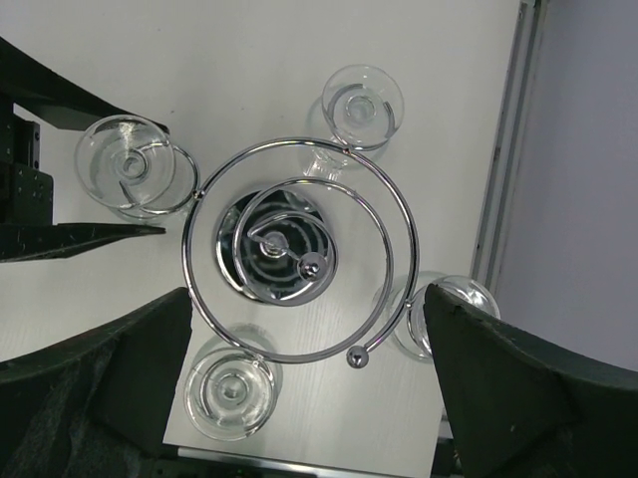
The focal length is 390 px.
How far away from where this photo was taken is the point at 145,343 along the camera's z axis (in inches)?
4.15

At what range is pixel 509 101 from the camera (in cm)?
53.7

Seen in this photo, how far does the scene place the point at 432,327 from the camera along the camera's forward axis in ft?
0.45

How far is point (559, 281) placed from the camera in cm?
45.4

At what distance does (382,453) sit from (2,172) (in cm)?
48.9

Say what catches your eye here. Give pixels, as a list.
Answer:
- wine glass rack [261, 261]

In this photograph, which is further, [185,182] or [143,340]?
[185,182]

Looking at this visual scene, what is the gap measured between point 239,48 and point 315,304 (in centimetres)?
33.0

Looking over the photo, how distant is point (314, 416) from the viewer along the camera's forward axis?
484mm

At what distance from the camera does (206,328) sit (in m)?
0.47

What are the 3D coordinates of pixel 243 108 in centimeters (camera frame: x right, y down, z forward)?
(-9.2, -16.5, 47.8)

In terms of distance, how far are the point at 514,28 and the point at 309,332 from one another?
0.49 meters

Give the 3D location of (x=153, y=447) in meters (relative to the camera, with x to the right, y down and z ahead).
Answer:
(-0.048, 0.059, 0.111)

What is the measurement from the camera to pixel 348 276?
492 millimetres

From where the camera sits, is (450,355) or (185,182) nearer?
(450,355)

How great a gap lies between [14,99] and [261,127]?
28.4 centimetres

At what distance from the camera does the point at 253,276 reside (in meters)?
0.46

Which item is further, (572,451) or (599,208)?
(599,208)
